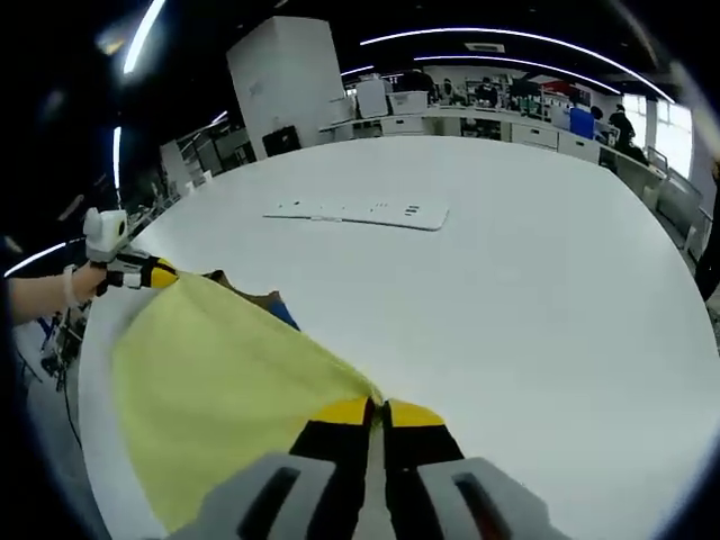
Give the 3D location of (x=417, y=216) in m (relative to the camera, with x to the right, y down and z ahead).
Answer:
(0.052, -0.081, 0.259)

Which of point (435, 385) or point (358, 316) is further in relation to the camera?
point (358, 316)

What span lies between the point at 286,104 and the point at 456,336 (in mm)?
2902

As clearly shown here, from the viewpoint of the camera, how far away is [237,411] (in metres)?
0.123

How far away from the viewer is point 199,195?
2.787 feet

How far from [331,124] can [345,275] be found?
2.496 metres

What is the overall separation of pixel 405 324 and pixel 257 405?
11.4 centimetres

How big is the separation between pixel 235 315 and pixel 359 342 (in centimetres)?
11.6

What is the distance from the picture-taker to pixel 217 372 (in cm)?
14.6

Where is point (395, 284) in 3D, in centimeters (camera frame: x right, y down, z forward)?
(1.8, -0.3, 18.8)

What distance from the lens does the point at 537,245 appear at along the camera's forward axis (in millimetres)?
191

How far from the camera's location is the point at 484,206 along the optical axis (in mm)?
257

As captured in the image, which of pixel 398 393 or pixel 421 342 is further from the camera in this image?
pixel 421 342

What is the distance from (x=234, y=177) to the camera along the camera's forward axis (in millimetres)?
864

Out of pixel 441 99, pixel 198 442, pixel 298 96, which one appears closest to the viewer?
pixel 198 442

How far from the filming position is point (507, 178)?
1.047ft

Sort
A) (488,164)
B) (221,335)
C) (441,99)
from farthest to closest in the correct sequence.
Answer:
(441,99)
(488,164)
(221,335)

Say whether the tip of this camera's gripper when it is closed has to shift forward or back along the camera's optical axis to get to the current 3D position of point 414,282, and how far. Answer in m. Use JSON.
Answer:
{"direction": "forward", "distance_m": 0.057}

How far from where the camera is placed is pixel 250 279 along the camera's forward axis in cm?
23.2

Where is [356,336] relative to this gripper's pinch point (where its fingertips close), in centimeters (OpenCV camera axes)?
(-2.2, -2.2, 3.0)

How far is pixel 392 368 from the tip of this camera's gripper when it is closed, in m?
0.011

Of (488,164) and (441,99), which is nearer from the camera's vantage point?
(488,164)

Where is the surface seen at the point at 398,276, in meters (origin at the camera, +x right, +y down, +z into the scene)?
(0.022, -0.009, 0.193)

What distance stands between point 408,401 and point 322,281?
127 millimetres

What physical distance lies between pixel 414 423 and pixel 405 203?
264 millimetres

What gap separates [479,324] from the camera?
14.5 centimetres

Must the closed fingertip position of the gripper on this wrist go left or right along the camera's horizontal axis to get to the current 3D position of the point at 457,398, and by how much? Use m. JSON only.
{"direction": "right", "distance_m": 0.035}
